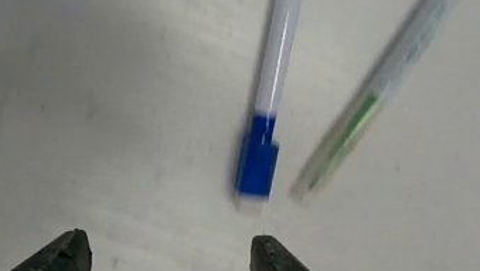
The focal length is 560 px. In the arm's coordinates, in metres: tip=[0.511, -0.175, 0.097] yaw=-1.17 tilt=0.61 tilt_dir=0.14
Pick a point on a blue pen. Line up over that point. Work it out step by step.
Blue pen: at (282, 24)
Where the gripper would land: (140, 167)
Error right in the picture: about 0.055 m
Error up in the picture: about 0.056 m
Picture right, in the arm's axes = (cos(yaw), sin(yaw)) = (cos(-1.17), sin(-1.17)) = (0.390, -0.921)
Picture up, in the arm's axes = (-sin(yaw), cos(yaw)) = (0.921, 0.390)
Move = error right * picture right + error up * picture up = 0.055 * (0.390, -0.921) + 0.056 * (0.921, 0.390) = (0.073, -0.029) m
Target = tip + move = (0.511, -0.175) + (0.073, -0.029) = (0.584, -0.204) m
Distance to move = sqrt(0.073^2 + (-0.029)^2) = 0.079 m
Lined up already (within 0.02 m)? 0.079 >= 0.02, so no
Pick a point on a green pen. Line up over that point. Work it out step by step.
Green pen: at (411, 44)
Where the gripper would land: (140, 167)
Error right in the picture: about 0.109 m
Error up in the picture: about 0.048 m
Picture right, in the arm's axes = (cos(yaw), sin(yaw)) = (cos(-1.17), sin(-1.17)) = (0.390, -0.921)
Picture up, in the arm's axes = (-sin(yaw), cos(yaw)) = (0.921, 0.390)
Move = error right * picture right + error up * picture up = 0.109 * (0.390, -0.921) + 0.048 * (0.921, 0.390) = (0.087, -0.082) m
Target = tip + move = (0.511, -0.175) + (0.087, -0.082) = (0.598, -0.257) m
Distance to move = sqrt(0.087^2 + (-0.082)^2) = 0.120 m
Lined up already (within 0.02 m)? 0.120 >= 0.02, so no
